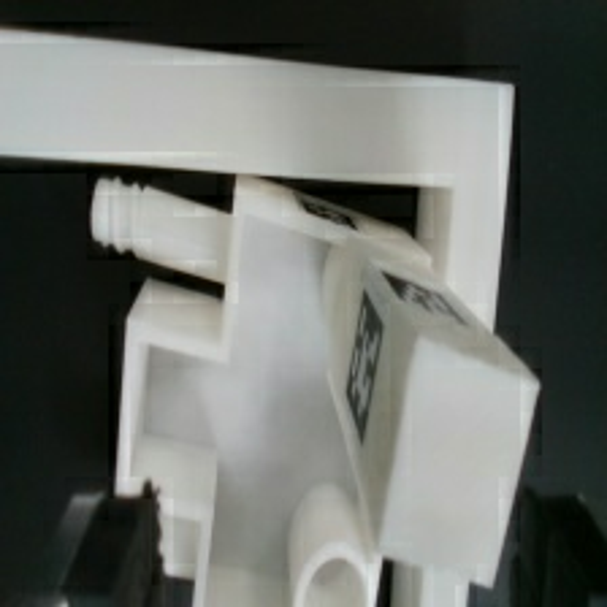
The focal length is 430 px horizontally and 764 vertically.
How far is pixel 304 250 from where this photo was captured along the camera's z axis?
172 mm

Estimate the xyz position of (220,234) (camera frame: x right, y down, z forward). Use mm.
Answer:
(-31, -13, 154)

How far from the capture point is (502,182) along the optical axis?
0.492 ft

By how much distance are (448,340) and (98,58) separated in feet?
0.361

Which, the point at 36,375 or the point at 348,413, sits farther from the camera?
the point at 36,375

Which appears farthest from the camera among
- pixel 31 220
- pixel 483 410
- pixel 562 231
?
pixel 562 231

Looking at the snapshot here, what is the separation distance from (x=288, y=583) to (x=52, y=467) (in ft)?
0.335

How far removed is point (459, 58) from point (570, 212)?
0.218 ft

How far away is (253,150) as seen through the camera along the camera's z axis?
0.138 metres

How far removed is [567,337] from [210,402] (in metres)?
0.162

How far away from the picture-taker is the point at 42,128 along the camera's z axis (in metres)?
0.130

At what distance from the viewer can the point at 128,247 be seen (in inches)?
5.93

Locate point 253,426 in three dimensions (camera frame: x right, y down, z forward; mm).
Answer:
(-23, 30, 181)

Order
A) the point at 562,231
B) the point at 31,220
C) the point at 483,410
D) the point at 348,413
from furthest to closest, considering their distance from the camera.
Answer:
the point at 562,231 > the point at 31,220 > the point at 348,413 > the point at 483,410

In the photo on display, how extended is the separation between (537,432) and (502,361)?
0.413ft

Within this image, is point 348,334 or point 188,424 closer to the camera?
point 348,334

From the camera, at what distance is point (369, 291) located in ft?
0.406

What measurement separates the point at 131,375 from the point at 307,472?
0.079 meters

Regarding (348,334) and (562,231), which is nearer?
(348,334)

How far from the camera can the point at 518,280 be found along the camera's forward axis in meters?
0.190

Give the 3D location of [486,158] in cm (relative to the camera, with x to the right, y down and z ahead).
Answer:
(6.2, -2.7, 14.8)

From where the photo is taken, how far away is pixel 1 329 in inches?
6.38

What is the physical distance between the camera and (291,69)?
13.6cm
